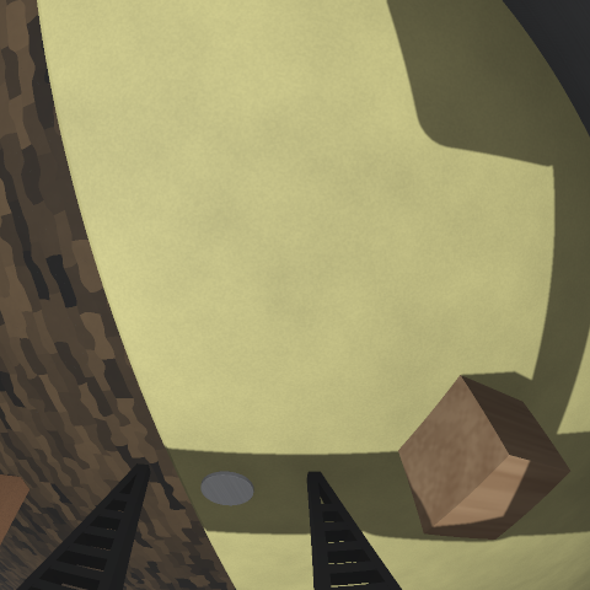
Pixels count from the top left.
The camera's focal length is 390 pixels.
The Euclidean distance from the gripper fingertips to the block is 9 cm.
